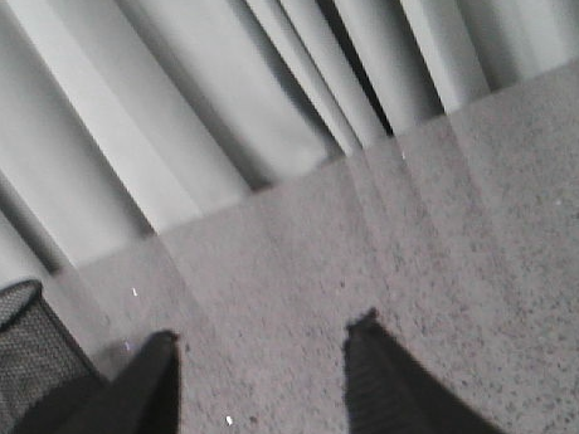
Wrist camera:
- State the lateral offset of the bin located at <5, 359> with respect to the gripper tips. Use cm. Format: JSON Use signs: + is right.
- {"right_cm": -17.0}
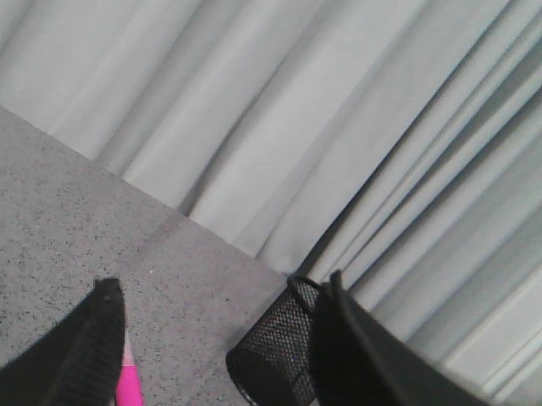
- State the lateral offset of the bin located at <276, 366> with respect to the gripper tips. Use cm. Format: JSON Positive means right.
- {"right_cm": 4.9}
